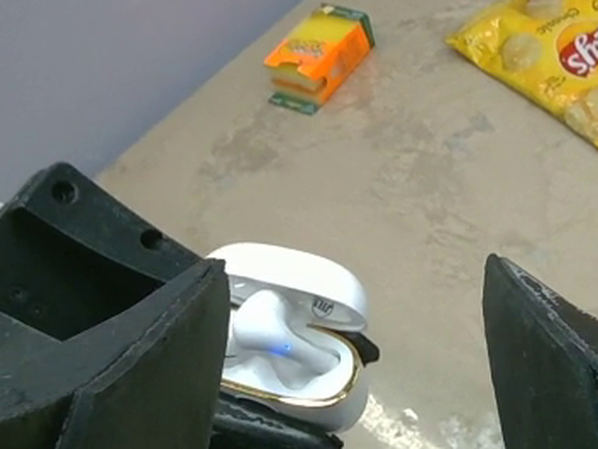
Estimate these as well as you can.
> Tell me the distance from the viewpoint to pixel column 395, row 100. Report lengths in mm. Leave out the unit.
723
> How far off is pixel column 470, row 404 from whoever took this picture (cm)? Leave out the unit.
49.8
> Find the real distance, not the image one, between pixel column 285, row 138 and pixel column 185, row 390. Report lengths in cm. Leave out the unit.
63.7
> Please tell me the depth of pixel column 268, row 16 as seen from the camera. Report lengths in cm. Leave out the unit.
91.7
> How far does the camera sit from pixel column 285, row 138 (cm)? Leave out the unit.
74.2
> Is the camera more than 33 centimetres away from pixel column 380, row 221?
Yes.
